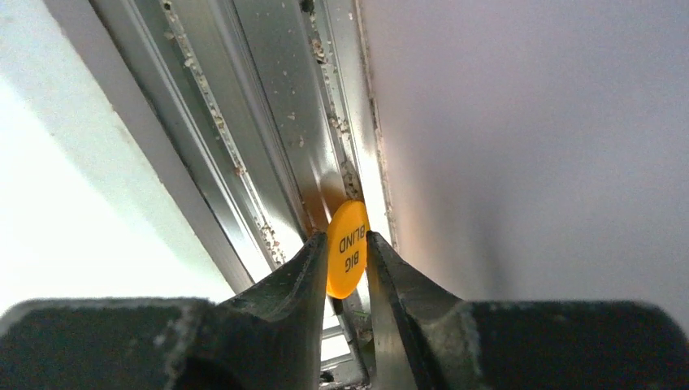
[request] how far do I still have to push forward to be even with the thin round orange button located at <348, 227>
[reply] 1.1 cm
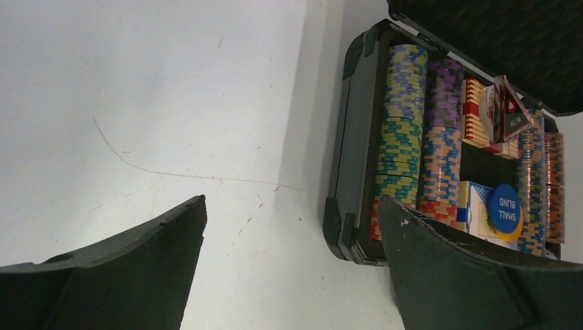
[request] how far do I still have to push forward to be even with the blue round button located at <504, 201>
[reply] 7.6 cm
